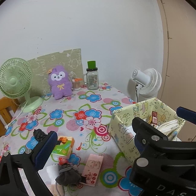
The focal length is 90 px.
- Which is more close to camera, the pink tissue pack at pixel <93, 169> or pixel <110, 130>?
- It looks like the pink tissue pack at pixel <93, 169> is nearer.
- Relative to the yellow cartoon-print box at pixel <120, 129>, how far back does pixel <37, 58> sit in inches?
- Pixel <37, 58> sits 10.7 inches further back.
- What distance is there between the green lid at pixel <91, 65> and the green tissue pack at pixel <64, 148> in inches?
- Looks like 18.6 inches.
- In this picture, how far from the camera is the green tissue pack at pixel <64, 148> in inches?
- It's 8.7 inches away.
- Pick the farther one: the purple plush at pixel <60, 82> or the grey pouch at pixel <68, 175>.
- I think the purple plush.
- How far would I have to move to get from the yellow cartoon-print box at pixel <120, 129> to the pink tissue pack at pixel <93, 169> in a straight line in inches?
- Just about 4.9 inches.
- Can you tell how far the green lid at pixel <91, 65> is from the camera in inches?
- About 21.3 inches from the camera.
